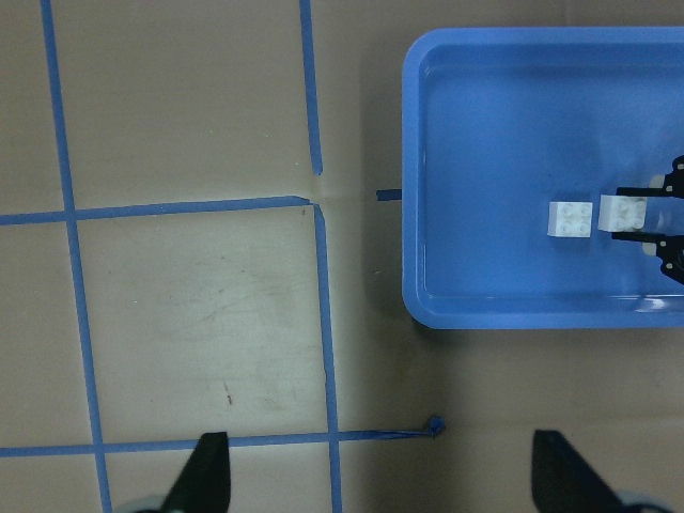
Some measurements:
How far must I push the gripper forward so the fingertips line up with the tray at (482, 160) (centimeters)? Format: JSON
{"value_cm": 32.0}
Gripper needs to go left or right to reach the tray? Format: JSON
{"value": "right"}
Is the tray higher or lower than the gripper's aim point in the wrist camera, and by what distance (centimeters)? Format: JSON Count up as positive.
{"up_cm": 11.4}
